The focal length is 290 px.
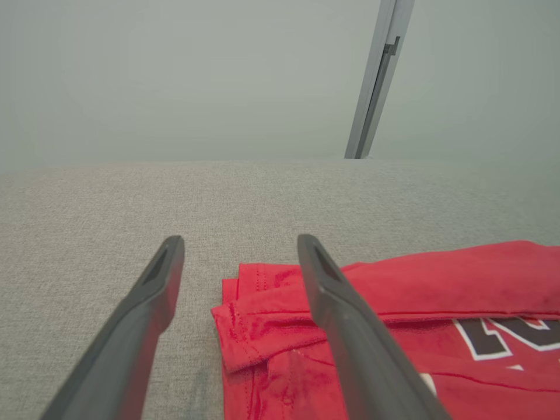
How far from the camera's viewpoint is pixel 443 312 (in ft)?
0.561

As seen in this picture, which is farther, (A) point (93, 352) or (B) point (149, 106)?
(B) point (149, 106)

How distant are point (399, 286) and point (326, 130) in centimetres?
56.7

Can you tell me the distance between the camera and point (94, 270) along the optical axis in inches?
7.60

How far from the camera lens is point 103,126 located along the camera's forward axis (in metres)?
0.587

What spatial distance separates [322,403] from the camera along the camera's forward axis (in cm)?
13.4

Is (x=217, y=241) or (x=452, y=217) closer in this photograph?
(x=217, y=241)

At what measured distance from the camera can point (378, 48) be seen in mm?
615

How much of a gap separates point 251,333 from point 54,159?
70.0 cm

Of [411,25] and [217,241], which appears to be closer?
[217,241]

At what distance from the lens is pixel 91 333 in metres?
0.154

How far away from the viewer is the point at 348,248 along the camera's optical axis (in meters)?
0.236

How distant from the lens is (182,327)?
16.4 cm

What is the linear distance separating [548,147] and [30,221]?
1132mm

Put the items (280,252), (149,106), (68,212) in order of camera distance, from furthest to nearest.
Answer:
(149,106) > (68,212) > (280,252)

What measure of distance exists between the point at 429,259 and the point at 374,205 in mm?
102

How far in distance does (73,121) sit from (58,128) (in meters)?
0.040

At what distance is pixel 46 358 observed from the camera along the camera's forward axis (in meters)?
0.139

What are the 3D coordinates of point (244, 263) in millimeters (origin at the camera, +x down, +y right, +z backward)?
(37, -25, -196)

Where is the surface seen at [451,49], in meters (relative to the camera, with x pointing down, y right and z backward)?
(-0.342, 0.362, -0.643)

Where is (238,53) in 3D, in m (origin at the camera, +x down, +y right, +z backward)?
(-0.311, -0.083, -0.567)

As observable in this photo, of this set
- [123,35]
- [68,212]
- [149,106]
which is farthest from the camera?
[149,106]

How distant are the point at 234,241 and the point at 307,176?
154mm
